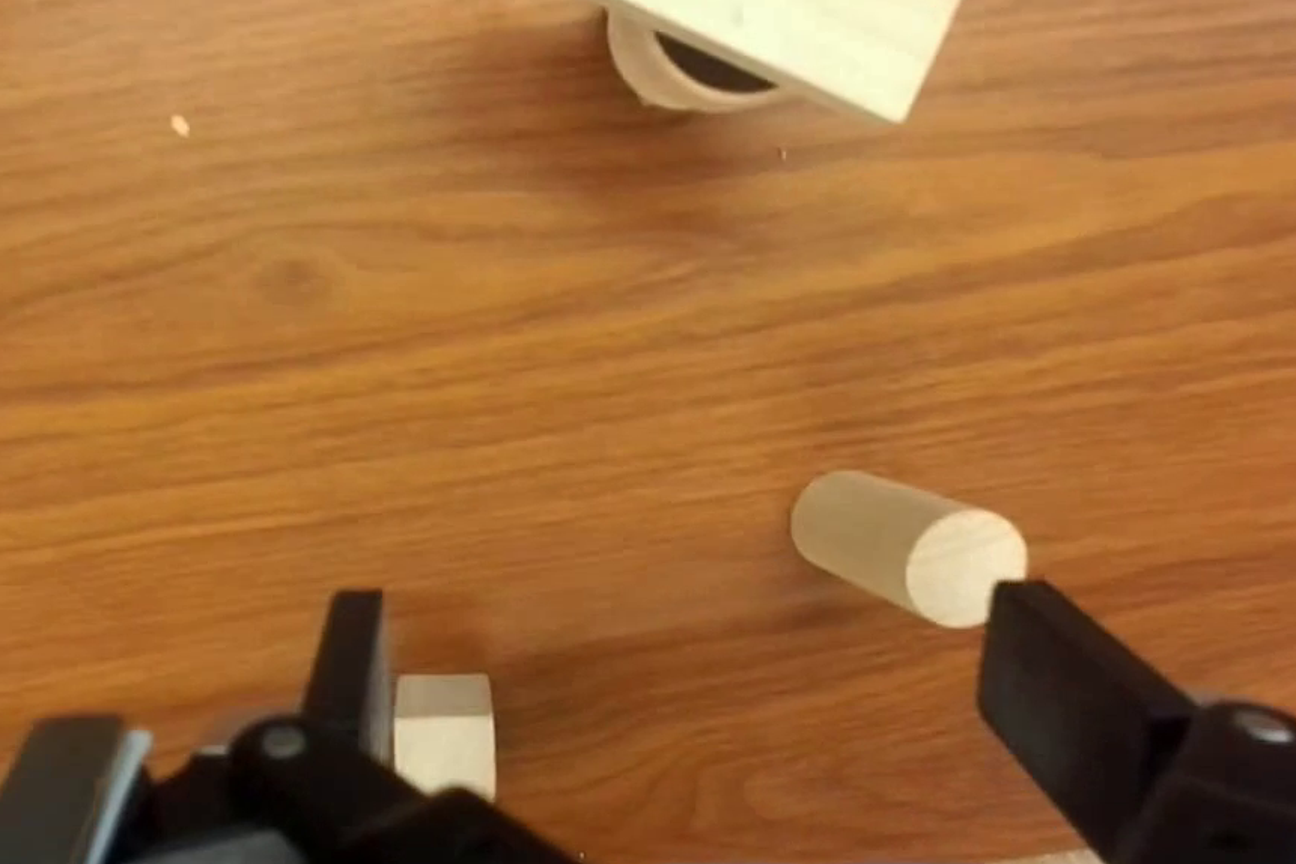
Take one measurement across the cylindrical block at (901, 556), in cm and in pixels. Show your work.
True span ~ 3.1 cm
Edge pixels: (882, 598), (932, 492)
Span in pixels = sqrt((932 - 882)**2 + (598 - 492)**2) = 117 px
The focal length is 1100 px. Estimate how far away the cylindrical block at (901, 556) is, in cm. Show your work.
Depth = focal length * true span / span in pixels = 1100 * 3.1 / 117 = 29.1 cm
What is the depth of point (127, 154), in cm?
30.7
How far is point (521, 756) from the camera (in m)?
0.358
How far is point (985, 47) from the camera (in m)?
0.310
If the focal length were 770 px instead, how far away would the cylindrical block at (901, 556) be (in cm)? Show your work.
Depth = focal length * true span / span in pixels = 770 * 3.1 / 117 = 20.4 cm
